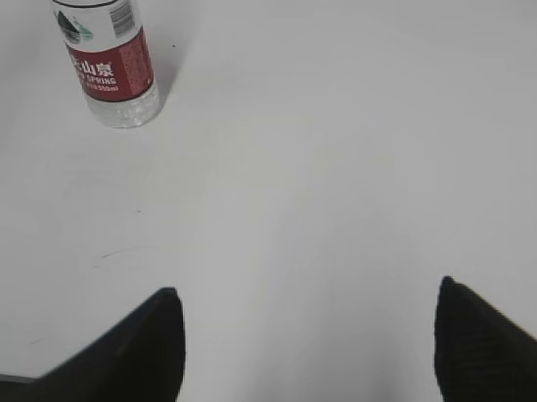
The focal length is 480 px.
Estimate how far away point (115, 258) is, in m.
0.372
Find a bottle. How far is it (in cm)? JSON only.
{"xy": [108, 64], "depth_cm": 39.1}
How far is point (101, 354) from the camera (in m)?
0.086
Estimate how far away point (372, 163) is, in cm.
44.8
